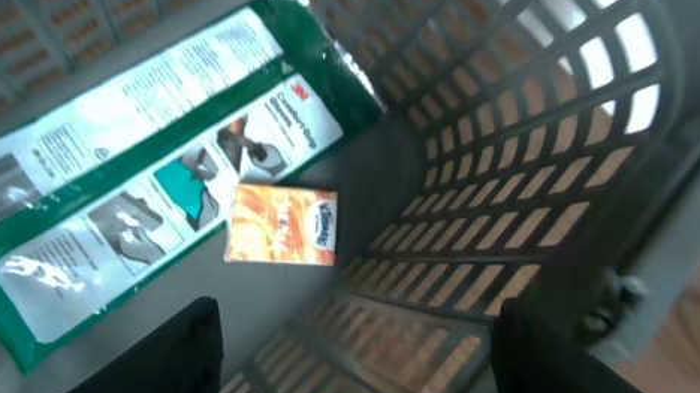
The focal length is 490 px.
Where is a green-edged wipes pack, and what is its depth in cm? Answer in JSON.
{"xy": [56, 214], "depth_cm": 30.9}
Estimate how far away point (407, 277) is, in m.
0.264
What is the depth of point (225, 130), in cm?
35.4
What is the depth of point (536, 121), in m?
0.286
